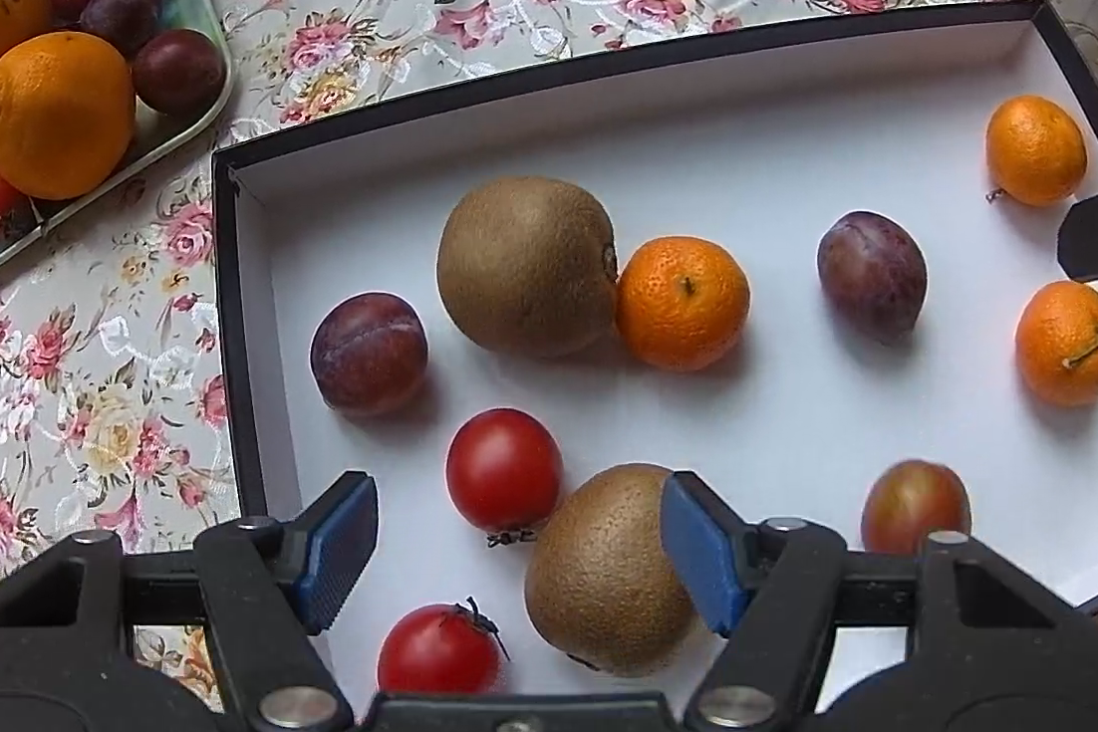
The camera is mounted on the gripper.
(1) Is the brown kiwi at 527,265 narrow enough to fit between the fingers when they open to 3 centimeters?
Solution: no
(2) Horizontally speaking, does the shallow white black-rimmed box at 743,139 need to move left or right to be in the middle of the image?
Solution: left
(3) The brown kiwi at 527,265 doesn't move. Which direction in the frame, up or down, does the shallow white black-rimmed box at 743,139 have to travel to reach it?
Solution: down
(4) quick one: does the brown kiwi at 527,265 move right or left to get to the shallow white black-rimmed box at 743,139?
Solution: right
